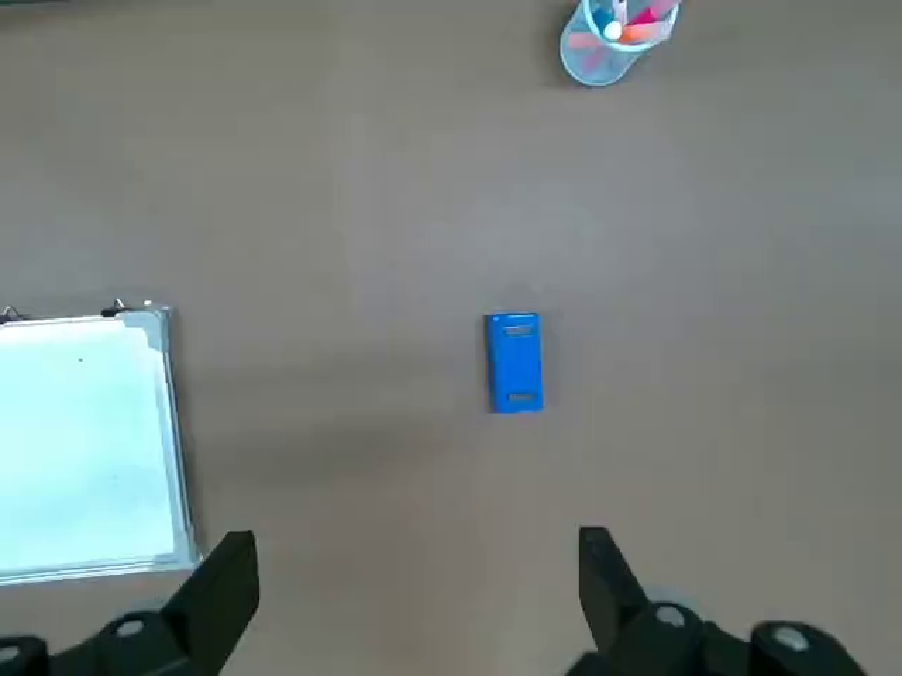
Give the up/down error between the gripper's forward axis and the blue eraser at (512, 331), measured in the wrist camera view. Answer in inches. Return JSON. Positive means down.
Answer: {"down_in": -0.6}
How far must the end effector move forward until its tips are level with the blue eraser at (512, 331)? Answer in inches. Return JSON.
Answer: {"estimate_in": 17.0}
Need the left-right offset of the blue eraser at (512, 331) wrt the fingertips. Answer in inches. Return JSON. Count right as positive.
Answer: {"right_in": 2.8}
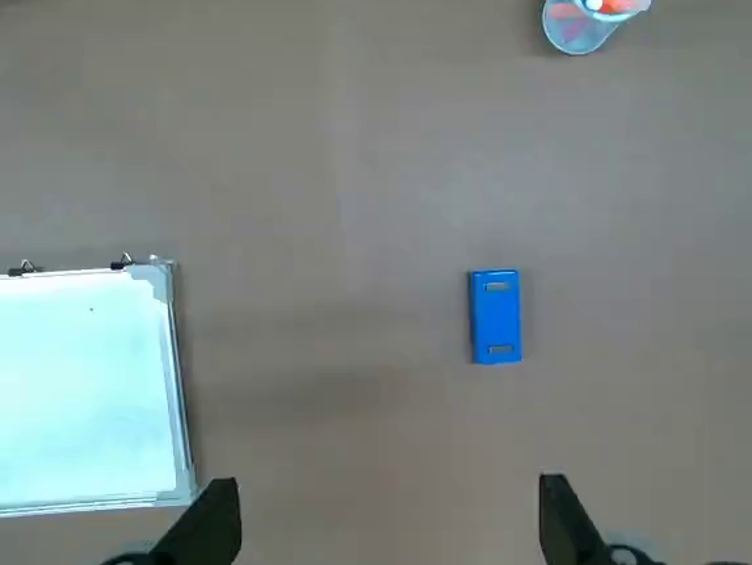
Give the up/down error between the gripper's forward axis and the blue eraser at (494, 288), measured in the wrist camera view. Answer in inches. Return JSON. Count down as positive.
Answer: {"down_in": -0.8}
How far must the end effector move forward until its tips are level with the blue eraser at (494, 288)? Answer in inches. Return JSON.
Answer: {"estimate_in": 16.8}
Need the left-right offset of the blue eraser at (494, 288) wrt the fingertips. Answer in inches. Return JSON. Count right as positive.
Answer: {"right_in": 3.5}
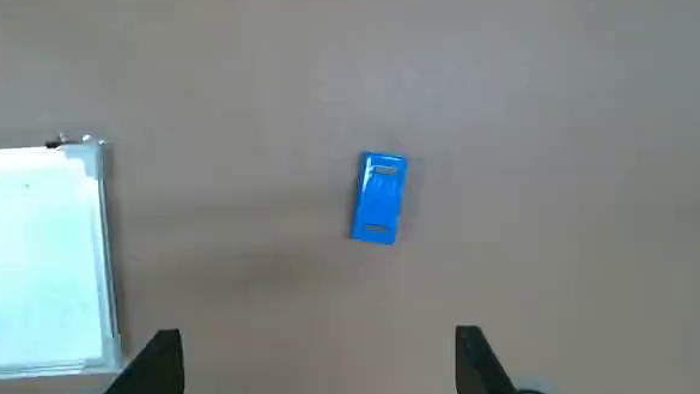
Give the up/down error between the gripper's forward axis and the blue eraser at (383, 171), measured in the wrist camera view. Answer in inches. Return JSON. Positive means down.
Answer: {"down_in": -0.1}
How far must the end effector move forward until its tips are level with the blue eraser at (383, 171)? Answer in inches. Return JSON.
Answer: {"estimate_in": 16.0}
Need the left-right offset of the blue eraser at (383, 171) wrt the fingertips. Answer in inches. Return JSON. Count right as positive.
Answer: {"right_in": 1.9}
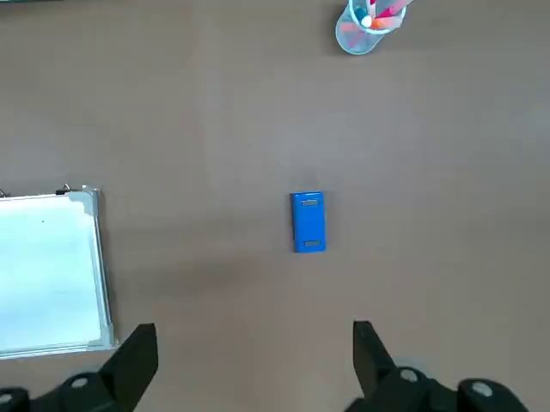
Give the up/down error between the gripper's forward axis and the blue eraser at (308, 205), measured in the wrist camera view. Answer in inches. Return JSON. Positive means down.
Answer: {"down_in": -0.3}
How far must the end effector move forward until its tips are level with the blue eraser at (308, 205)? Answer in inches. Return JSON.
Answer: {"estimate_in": 17.1}
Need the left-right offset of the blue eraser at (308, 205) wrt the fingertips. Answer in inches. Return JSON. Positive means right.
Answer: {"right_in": 2.5}
